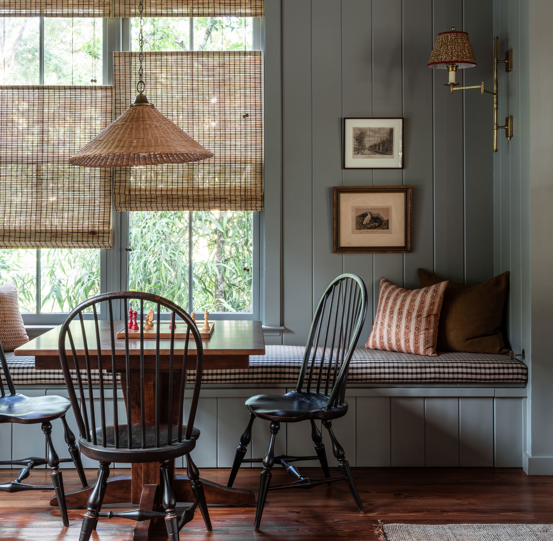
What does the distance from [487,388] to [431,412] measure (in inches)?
12.1

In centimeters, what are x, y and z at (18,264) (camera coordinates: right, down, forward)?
(-162, -4, 330)

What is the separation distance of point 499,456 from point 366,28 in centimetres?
255

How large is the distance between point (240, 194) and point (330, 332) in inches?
39.5

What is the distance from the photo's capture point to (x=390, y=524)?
6.77 ft

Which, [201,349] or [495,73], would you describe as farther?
[495,73]

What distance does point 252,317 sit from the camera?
3305mm

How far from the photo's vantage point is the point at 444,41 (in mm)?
2824

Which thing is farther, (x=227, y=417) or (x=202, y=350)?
(x=227, y=417)

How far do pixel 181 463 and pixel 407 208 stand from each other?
6.35 ft

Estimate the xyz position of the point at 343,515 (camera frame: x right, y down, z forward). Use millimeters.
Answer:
(275, 1011, 2164)

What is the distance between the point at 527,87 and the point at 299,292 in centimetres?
165

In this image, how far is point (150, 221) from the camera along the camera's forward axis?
328 cm

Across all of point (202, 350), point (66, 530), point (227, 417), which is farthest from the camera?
point (227, 417)

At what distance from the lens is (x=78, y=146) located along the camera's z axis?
3.22 m

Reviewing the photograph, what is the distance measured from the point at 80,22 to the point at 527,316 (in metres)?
3.14

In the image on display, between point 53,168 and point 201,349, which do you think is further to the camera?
point 53,168

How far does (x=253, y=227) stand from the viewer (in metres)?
3.28

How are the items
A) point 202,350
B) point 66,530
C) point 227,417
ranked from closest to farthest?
point 202,350 < point 66,530 < point 227,417

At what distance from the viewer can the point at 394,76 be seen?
3184 millimetres

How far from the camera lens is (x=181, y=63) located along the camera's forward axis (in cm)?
322

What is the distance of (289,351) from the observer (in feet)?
9.73

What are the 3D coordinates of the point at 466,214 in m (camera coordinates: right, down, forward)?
(1.15, -0.34, 3.19)
